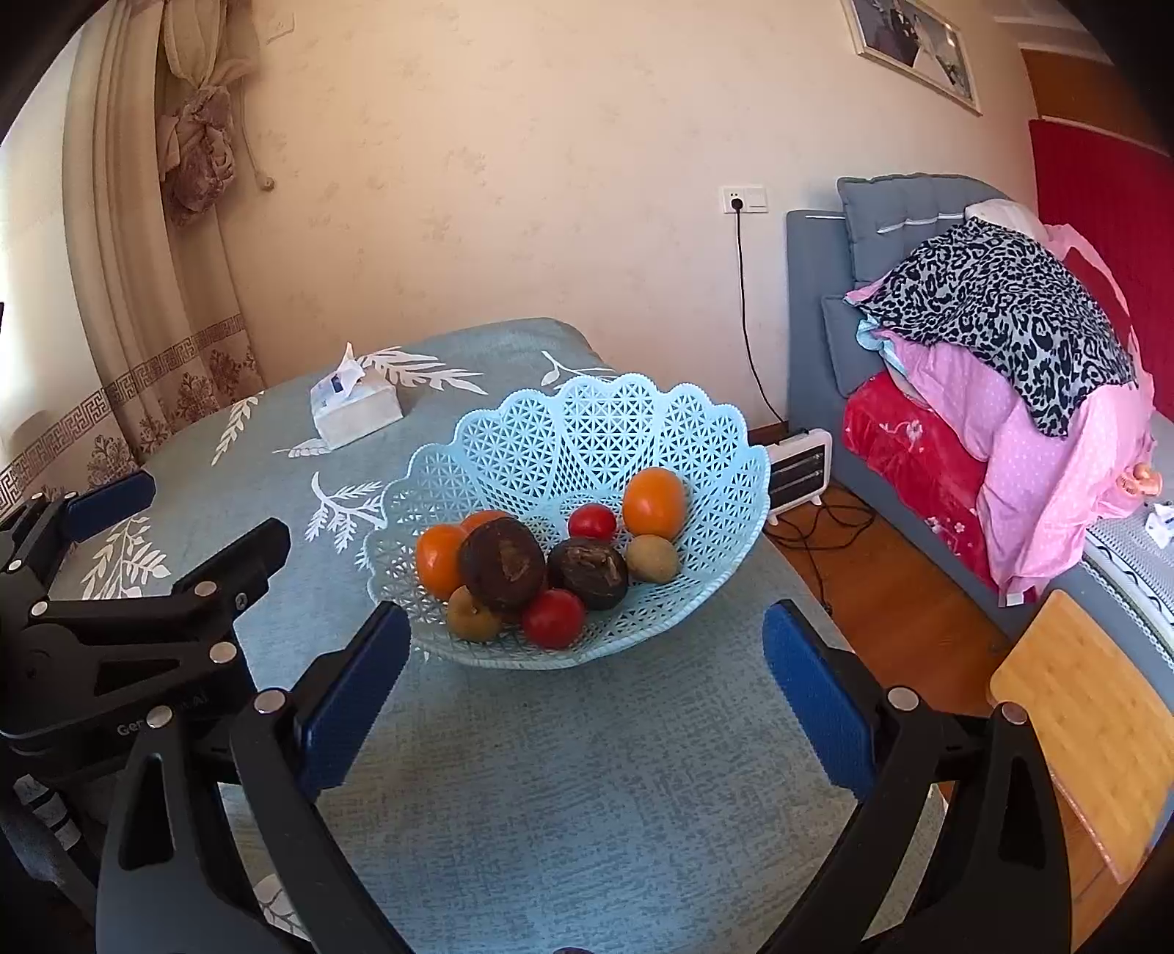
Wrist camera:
For the small tan round fruit near 654,561 and the light blue lattice basket near 536,459, whose distance to the camera is larger?
the light blue lattice basket
Does the small tan round fruit near 654,561 measure less than 1 cm from side to side?
no
Which is more close to camera, the small heater near 800,461 or the tomato near 552,621?
the tomato
